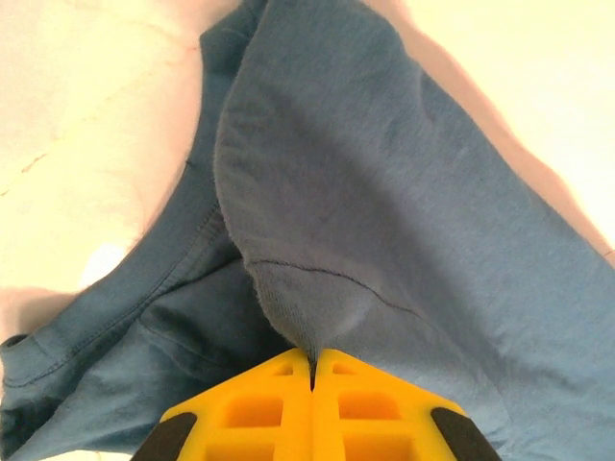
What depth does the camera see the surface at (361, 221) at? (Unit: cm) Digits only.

15.2

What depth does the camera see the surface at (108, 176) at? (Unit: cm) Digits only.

14.3

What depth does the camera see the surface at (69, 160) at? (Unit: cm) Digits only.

13.8

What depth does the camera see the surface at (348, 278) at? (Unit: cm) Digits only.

14.2

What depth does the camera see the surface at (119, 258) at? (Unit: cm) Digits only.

15.9

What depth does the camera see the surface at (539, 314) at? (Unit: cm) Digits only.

19.9

